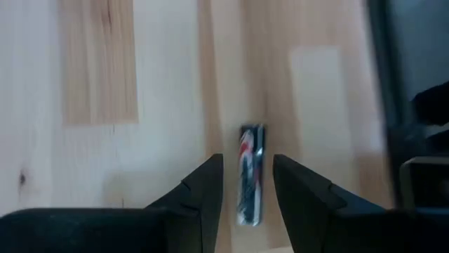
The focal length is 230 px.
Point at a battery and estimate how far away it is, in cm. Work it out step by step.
Location: (251, 152)
Endpoints: (248, 225), (252, 124)
Size in pixels = √((252 − 248)² + (225 − 124)²) = 101 px
Actual size ≈ 5.1 cm
Depth = focal length × actual size ÷ size in pixels = 230 × 5.1 ÷ 101 = 11.6 cm
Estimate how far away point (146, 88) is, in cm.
11.9
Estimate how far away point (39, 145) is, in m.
0.110
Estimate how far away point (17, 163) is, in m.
0.108
